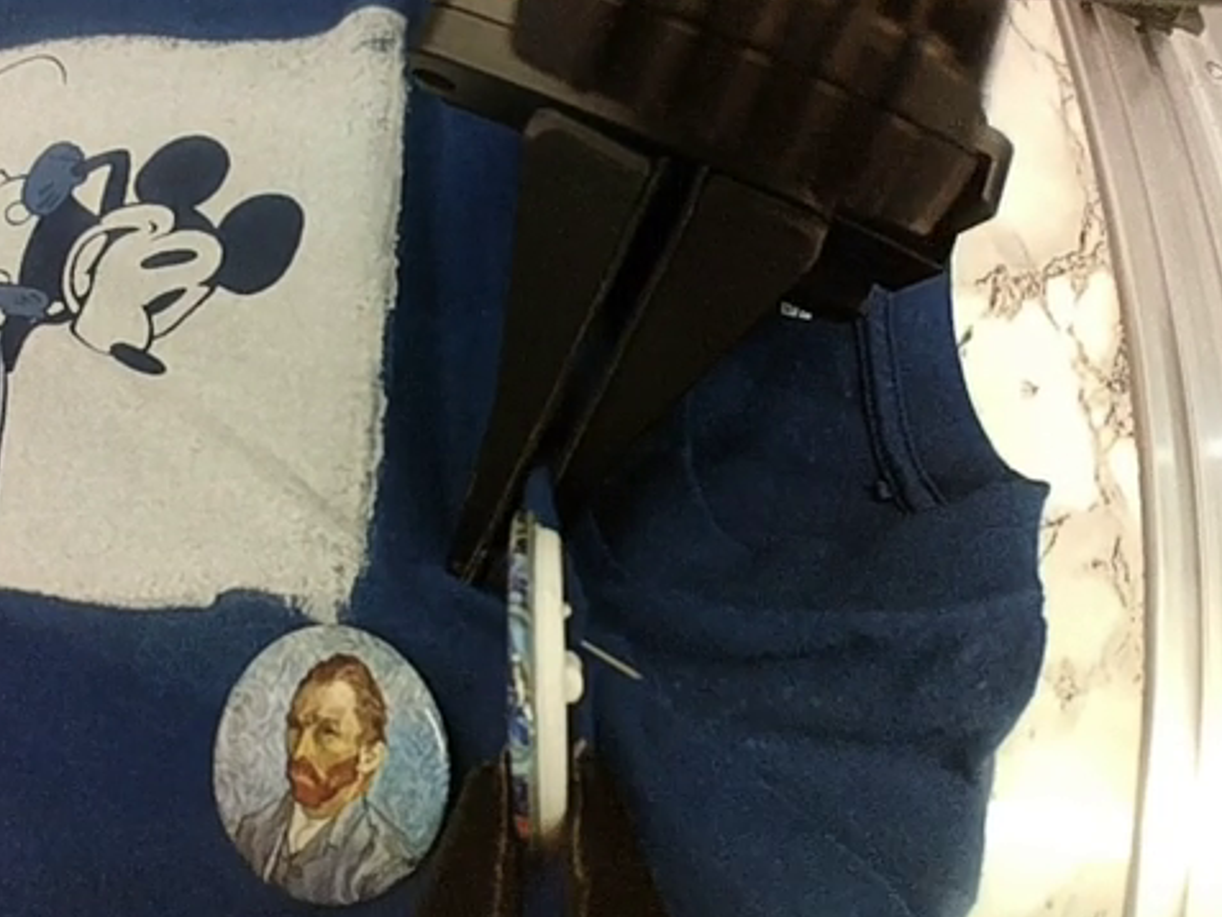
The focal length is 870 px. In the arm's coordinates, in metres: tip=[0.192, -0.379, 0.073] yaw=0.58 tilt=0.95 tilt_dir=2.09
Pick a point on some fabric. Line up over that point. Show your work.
Fabric: pixel (98, 254)
Where the gripper would land: (520, 797)
Error right in the picture: about -0.106 m
Error up in the picture: about 0.121 m
Picture right, in the arm's axes = (cos(yaw), sin(yaw)) = (cos(0.58), sin(0.58)) = (0.836, 0.548)
Picture up, in the arm's axes = (-sin(yaw), cos(yaw)) = (-0.548, 0.836)
Move = error right * picture right + error up * picture up = -0.106 * (0.836, 0.548) + 0.121 * (-0.548, 0.836) = (-0.155, 0.043) m
New position = tip + move = (0.192, -0.379) + (-0.155, 0.043) = (0.037, -0.336) m
Distance to move = sqrt((-0.155)^2 + 0.043^2) = 0.161 m
Lined up before moving (within 0.02 m)? 0.161 >= 0.02, so no
